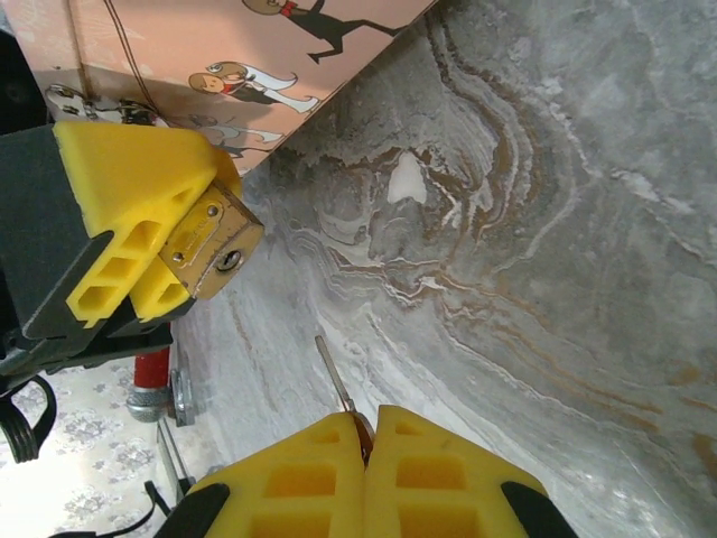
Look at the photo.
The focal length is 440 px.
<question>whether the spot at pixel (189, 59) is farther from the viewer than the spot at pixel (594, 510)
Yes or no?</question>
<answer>yes</answer>
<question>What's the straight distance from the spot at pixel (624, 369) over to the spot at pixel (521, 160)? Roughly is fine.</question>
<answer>0.05m</answer>
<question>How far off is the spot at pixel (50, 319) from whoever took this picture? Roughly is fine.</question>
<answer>0.12m</answer>
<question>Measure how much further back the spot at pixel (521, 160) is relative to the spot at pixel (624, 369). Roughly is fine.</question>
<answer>0.02m</answer>
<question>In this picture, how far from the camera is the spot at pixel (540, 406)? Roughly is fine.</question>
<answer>0.11m</answer>
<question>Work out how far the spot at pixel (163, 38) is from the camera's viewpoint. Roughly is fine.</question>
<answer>0.11m</answer>
